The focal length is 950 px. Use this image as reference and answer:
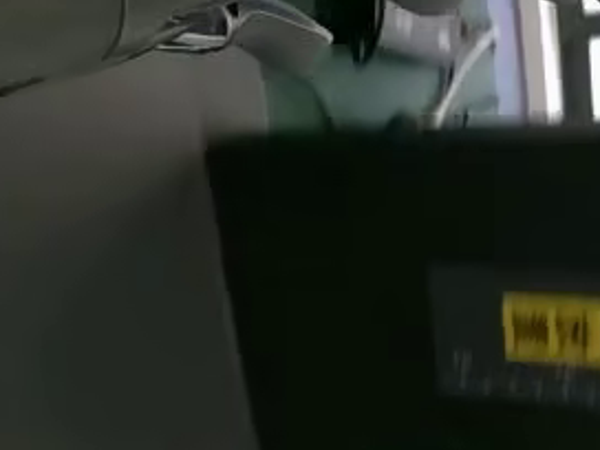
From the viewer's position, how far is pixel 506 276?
1.073ft

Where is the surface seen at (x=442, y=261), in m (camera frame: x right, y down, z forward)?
(0.052, 0.013, 0.339)

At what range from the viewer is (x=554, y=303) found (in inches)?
12.57

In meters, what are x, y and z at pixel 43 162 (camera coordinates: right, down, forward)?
(-0.081, -0.020, 0.322)

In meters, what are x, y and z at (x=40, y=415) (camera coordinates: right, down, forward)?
(-0.081, 0.061, 0.317)

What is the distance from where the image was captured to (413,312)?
351 mm

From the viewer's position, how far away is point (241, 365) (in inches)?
15.98

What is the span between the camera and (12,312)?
1.009ft

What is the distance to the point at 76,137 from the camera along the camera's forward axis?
33.5 centimetres

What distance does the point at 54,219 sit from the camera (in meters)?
0.33

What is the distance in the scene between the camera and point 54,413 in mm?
322

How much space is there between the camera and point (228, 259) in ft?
1.29
